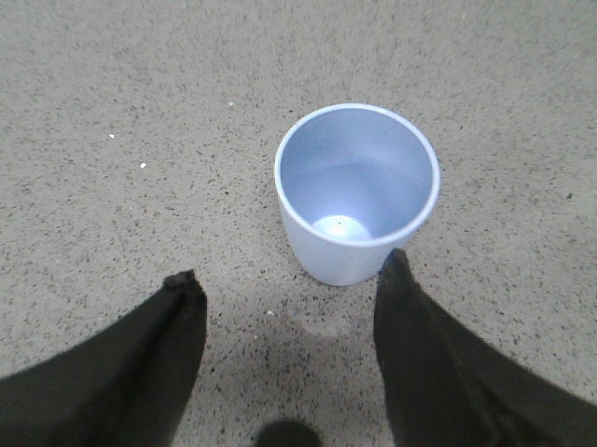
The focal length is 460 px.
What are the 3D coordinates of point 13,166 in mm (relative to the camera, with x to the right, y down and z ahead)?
(-213, -27, 344)

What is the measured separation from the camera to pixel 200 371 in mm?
277

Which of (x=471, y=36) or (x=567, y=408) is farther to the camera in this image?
(x=471, y=36)

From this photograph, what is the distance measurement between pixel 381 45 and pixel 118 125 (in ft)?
0.76

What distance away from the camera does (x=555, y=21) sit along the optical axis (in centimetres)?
41.6

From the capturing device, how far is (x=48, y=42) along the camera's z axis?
1.327 ft

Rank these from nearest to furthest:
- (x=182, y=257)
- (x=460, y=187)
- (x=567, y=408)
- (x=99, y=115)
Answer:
1. (x=567, y=408)
2. (x=182, y=257)
3. (x=460, y=187)
4. (x=99, y=115)

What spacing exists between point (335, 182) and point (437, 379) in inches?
8.36

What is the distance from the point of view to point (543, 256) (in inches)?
12.13

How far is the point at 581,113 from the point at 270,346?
0.991ft

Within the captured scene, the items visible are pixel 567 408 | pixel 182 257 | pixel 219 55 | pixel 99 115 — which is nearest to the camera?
pixel 567 408

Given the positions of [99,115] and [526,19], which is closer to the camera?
[99,115]

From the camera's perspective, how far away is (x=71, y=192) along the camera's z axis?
333 millimetres

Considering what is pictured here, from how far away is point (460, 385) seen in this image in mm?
75

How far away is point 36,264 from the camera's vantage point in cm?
30.8

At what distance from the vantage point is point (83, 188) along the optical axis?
335 millimetres

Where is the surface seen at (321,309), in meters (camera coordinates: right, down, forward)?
(0.014, 0.069, 0.293)

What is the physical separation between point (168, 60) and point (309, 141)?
0.21 meters

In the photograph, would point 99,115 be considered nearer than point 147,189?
No

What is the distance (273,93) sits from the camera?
0.38 metres

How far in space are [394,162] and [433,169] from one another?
37mm

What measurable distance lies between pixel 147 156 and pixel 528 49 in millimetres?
332

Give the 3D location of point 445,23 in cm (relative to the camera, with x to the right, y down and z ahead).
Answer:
(13.1, -16.2, 41.5)
